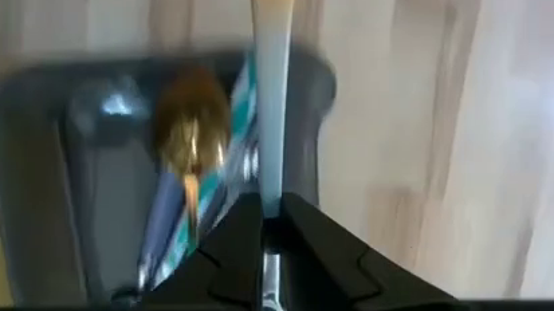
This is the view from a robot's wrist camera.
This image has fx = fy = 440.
the depth at the surface at (x=549, y=276)?
(A) 341 mm (B) 665 mm (C) 1296 mm (D) 175 mm
(A)
Tell which is farther away: the surface at (x=360, y=286) or the surface at (x=460, y=136).
(A) the surface at (x=360, y=286) (B) the surface at (x=460, y=136)
(B)
Estimate the distance from the camera to the surface at (x=539, y=85).
(A) 627 mm (B) 152 mm (C) 1275 mm (D) 309 mm
(D)
